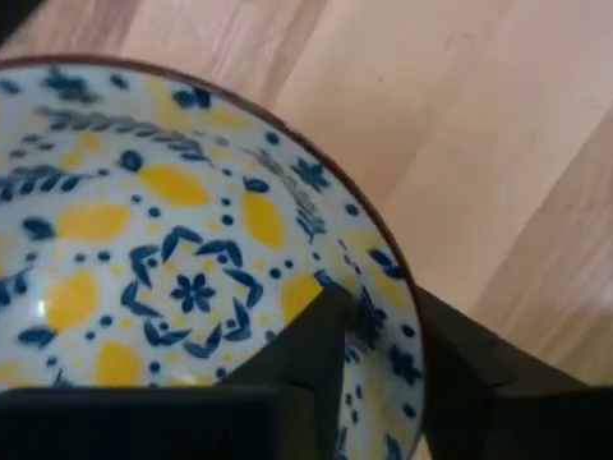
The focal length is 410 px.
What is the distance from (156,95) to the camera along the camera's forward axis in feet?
0.235

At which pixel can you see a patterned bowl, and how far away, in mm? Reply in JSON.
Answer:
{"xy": [119, 257], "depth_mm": 113}

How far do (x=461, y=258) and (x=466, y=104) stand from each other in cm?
5.0

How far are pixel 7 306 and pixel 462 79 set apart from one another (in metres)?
0.139

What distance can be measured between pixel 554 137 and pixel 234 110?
107 mm

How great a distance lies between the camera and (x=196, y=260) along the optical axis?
0.113 meters

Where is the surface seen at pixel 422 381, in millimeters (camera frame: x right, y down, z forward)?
(23, 30, 81)

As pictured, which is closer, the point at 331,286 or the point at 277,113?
the point at 331,286

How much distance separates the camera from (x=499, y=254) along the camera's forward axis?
0.135 metres

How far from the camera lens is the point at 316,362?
6.5 cm

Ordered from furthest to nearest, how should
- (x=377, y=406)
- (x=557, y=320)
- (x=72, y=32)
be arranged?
(x=557, y=320)
(x=72, y=32)
(x=377, y=406)

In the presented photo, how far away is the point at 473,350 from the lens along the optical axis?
0.067 metres

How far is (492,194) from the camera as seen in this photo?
0.426 ft

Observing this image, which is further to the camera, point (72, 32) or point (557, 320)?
point (557, 320)

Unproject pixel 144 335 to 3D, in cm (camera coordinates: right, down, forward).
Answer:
(-4.5, 2.9, 11.9)

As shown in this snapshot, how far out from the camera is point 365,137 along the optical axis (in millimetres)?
126

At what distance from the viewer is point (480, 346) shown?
0.224 feet

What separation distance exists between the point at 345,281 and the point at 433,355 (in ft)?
0.085
